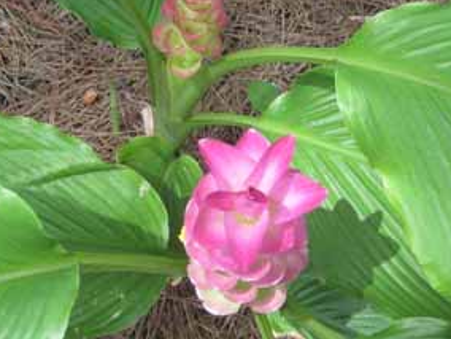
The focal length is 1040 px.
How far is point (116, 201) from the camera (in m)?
0.776
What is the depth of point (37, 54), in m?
1.013
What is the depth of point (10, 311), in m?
0.657
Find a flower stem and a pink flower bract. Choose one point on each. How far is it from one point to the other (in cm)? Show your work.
Flower stem: pixel (265, 58), depth ≈ 83.7 cm
Pink flower bract: pixel (248, 223), depth ≈ 65.8 cm
Difference in the image plane ≈ 12.4 cm
Depth difference = 83.7 − 65.8 = 17.9 cm
Distance = √(difference in the image plane² + depth difference²) = √(12.4² + 17.9²) = 21.8 cm
